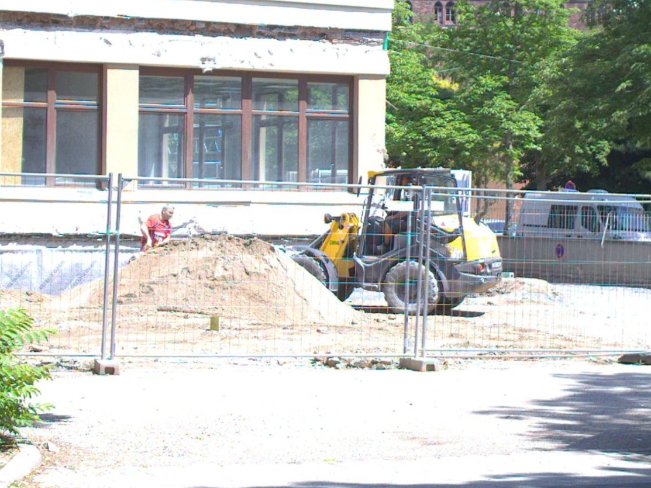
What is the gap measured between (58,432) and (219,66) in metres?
27.8

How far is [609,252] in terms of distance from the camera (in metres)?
52.0

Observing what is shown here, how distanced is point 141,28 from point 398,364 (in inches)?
798

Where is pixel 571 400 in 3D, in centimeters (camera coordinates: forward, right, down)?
(1839, 225, 143)

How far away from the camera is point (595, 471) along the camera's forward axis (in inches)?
501

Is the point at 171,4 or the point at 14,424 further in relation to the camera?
the point at 171,4

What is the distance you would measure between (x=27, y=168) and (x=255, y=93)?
9914mm

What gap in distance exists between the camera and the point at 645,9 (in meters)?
52.3

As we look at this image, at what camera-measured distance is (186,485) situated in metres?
11.6

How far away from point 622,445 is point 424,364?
7.64 m

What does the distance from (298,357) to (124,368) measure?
2.99m

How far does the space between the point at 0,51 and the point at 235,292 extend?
10.7m

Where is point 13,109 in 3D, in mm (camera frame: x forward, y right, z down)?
(39666, -6168, -2644)

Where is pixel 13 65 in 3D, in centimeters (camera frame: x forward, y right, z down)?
(3969, -617, -352)

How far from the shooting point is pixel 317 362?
2250cm

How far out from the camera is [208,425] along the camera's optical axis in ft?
50.2

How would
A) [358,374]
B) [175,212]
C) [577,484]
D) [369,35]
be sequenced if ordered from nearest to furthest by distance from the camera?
[577,484] < [358,374] < [175,212] < [369,35]

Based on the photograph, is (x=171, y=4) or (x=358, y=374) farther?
(x=171, y=4)

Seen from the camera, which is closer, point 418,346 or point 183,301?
point 418,346

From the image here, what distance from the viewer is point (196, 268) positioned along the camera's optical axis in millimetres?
31626

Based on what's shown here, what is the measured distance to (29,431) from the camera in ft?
40.8

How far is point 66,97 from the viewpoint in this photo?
40.4 metres

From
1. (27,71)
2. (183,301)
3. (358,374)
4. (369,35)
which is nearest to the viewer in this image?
(358,374)
